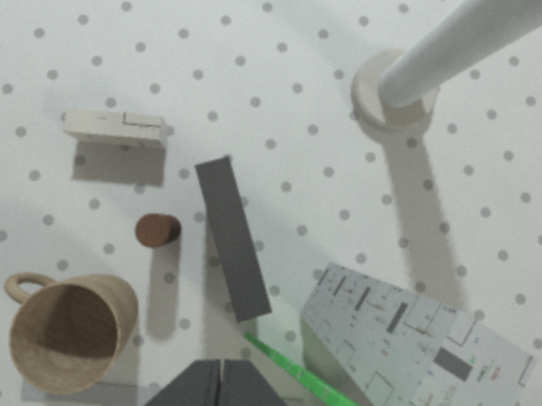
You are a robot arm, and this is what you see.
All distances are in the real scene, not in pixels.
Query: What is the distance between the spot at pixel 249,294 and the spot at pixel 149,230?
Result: Roughly 11 cm.
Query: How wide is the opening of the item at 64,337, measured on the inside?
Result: Roughly 8 cm.
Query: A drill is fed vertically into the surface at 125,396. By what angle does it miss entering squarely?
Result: Roughly 0°.
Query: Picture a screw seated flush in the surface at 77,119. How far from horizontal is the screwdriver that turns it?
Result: Roughly 90°.
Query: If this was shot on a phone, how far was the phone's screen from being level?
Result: Roughly 7°.
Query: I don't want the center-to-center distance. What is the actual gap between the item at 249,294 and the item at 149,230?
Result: Roughly 4 cm.
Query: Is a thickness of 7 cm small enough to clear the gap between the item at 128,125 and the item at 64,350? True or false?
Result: True.
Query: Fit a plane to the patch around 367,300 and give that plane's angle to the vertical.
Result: Roughly 0°.
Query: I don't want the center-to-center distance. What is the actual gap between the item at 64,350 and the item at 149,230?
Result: Roughly 5 cm.
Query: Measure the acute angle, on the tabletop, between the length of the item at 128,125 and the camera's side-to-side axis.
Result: Roughly 4°.
